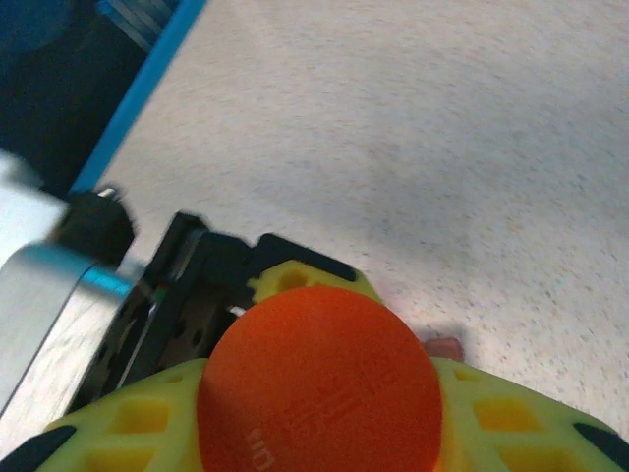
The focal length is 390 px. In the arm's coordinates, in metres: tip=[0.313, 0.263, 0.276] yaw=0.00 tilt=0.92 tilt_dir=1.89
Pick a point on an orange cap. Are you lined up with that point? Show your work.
Orange cap: at (319, 388)
Where the gripper would land, going straight down: (321, 382)
Gap right in the image: about 0.010 m
Gap up in the image: about -0.002 m
Image right, in the arm's axes = (cos(yaw), sin(yaw)) = (cos(0.00), sin(0.00)) = (1.000, 0.000)
Image up, in the arm's axes = (-sin(yaw), cos(yaw)) = (0.000, 1.000)
Move = gap right * image right + gap up * image up = 0.010 * (1.000, 0.000) + (-0.002) * (0.000, 1.000) = (0.010, -0.002) m
Goal = tip + move = (0.313, 0.263) + (0.010, -0.002) = (0.323, 0.261) m
Distance to move = sqrt(0.010^2 + (-0.002)^2) = 0.010 m
Lined up (within 0.02 m)? 0.010 < 0.02, so yes
